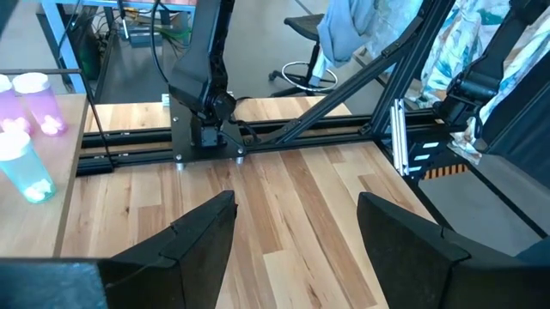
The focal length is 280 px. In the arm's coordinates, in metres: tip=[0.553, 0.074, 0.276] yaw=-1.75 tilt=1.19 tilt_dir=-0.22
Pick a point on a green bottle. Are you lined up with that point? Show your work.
Green bottle: at (24, 167)
Going straight down, the gripper lands: below the picture
Error right in the picture ≈ -0.202 m
Error up in the picture ≈ 0.086 m
Picture right, in the arm's axes = (cos(yaw), sin(yaw)) = (cos(-1.75), sin(-1.75)) = (-0.178, -0.984)
Picture up, in the arm's axes = (-sin(yaw), cos(yaw)) = (0.984, -0.178)
Move = error right × picture right + error up × picture up = -0.202 × (-0.178, -0.984) + 0.086 × (0.984, -0.178) = (0.121, 0.183) m
New position = tip + move = (0.553, 0.074) + (0.121, 0.183) = (0.674, 0.257) m
Length of the move = √(0.121² + 0.183²) = 0.219 m
Lined up (within 0.02 m)? 0.219 ≥ 0.02, so no
